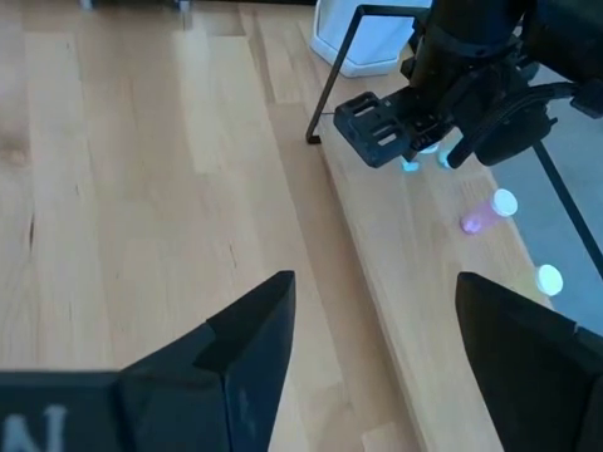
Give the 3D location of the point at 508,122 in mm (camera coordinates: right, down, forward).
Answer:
(139, -70, 262)

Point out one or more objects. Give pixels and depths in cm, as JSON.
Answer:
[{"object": "wooden shelf", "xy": [437, 269], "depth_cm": 39.9}]

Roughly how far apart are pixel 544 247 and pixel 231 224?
1.585 meters

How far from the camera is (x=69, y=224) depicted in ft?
1.258

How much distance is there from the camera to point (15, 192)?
0.384 metres

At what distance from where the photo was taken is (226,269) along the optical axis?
0.399 metres

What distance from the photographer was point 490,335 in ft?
0.274

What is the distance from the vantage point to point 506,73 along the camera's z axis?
0.855 feet

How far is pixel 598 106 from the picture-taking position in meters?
0.216

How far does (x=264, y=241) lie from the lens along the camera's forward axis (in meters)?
0.419

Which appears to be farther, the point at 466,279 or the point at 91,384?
the point at 466,279

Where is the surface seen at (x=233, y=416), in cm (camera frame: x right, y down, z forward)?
(-1.0, 2.9, 6.4)

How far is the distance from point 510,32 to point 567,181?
73.93 inches

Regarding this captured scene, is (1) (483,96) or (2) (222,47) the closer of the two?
(1) (483,96)

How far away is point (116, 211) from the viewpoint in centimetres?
39.7

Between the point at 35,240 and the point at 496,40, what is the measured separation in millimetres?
399

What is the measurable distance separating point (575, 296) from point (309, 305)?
1574mm

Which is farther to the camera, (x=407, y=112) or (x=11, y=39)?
(x=11, y=39)
